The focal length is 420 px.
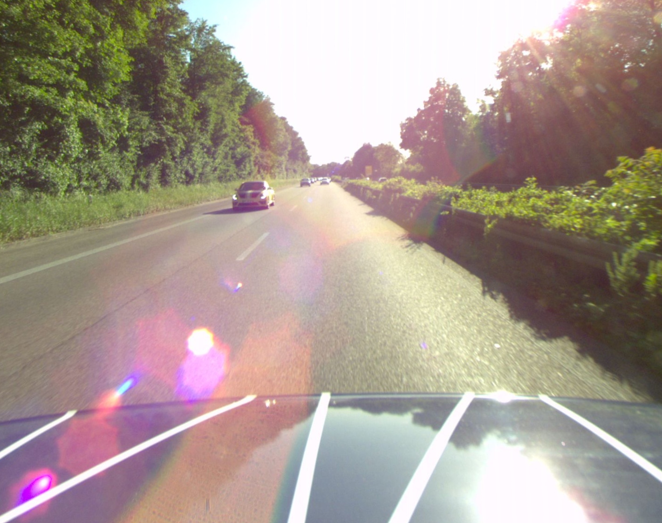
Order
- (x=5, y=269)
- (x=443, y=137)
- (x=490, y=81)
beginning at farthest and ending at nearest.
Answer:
(x=443, y=137) > (x=490, y=81) > (x=5, y=269)

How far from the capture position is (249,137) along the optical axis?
6907cm

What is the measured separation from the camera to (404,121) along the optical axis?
7447 centimetres

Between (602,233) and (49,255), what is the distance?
1125 centimetres

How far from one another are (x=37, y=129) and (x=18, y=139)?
2.55 ft

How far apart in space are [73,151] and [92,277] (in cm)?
1404

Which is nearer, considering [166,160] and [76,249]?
[76,249]

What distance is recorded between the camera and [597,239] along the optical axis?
16.5 feet

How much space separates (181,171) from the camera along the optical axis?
34517mm

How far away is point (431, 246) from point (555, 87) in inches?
1217

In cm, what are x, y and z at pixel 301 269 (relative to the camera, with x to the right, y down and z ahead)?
(-54, 10, 787)

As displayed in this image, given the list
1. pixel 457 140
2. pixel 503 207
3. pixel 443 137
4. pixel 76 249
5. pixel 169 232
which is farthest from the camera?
pixel 443 137

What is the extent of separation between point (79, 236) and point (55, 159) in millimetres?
6345

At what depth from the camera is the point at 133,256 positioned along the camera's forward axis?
9.77 meters

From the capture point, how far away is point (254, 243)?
11.0 meters

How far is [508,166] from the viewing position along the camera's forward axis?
4299 centimetres

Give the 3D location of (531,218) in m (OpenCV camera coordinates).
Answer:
(3.07, -0.68, 6.50)

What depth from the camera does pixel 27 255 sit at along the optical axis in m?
10.3

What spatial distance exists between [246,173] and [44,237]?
52.3m

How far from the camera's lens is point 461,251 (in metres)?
8.45

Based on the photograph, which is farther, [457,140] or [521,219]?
[457,140]

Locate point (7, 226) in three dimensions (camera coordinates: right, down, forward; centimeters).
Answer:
(-866, -98, 1127)

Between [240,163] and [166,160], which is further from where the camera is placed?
[240,163]
